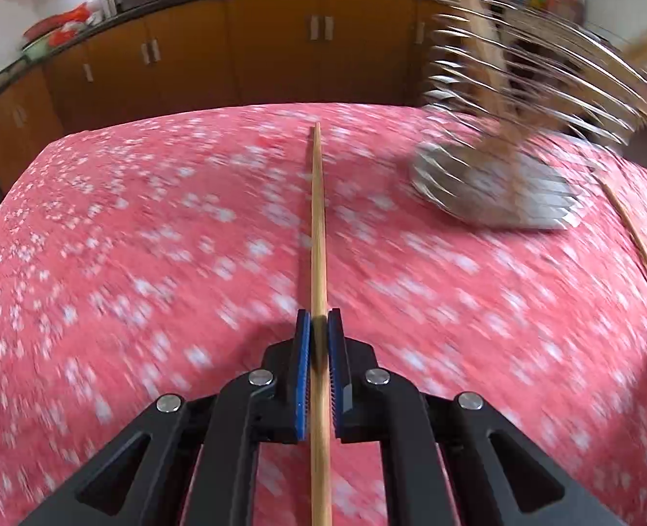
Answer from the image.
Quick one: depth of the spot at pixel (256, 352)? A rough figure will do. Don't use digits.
twelve centimetres
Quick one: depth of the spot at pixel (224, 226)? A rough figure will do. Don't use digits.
sixteen centimetres
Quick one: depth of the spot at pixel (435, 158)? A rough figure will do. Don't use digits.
eighteen centimetres
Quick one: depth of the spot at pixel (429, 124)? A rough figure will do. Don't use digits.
twenty-three centimetres
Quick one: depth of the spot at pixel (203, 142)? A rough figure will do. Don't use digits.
twenty-one centimetres
